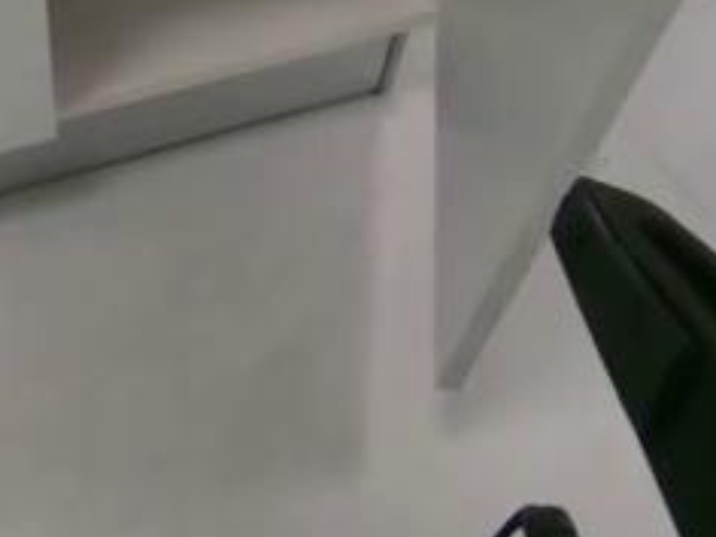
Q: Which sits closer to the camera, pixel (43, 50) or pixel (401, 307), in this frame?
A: pixel (43, 50)
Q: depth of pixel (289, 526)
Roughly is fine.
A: roughly 733 millimetres
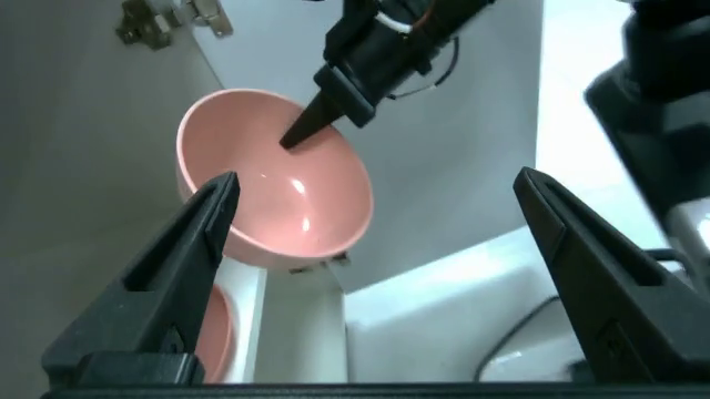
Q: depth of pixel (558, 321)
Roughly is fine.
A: roughly 425 millimetres
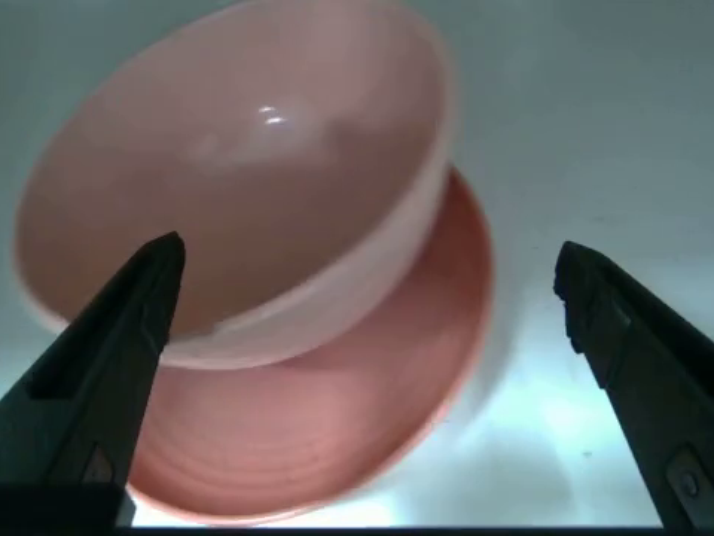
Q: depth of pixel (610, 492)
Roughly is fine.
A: roughly 127 millimetres
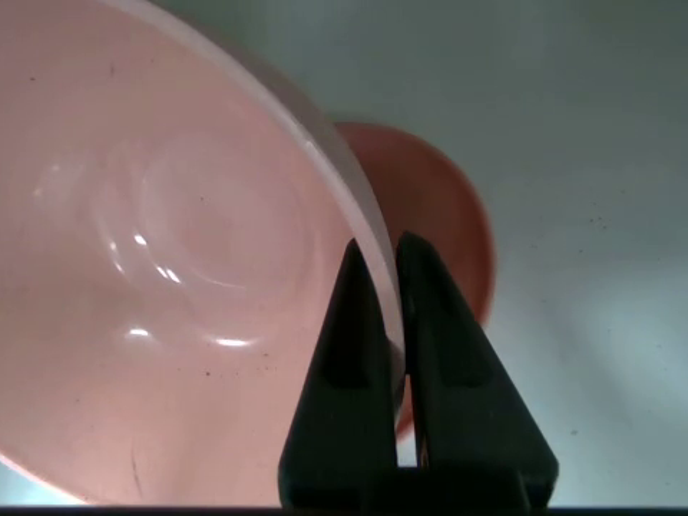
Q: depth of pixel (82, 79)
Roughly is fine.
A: roughly 136 millimetres
